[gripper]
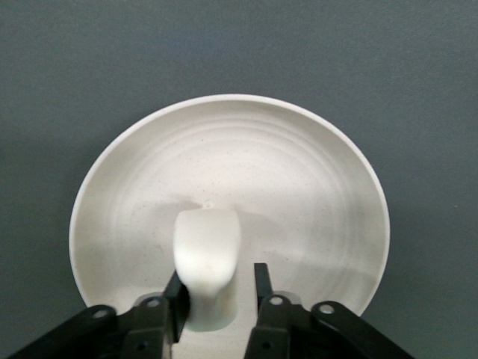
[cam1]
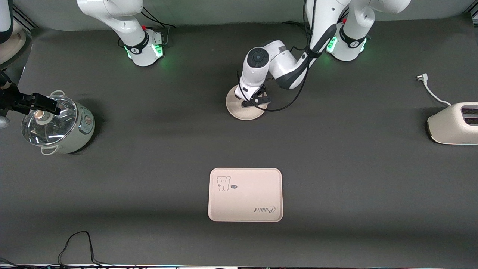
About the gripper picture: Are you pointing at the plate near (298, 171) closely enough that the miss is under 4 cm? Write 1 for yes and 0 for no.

0

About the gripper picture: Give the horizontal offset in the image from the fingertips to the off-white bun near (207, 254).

Left 0.5 cm.

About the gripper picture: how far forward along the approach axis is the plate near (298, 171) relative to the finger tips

3.3 cm.

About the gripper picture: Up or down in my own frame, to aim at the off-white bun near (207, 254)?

Up.

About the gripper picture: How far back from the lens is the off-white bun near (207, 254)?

13.4 cm.

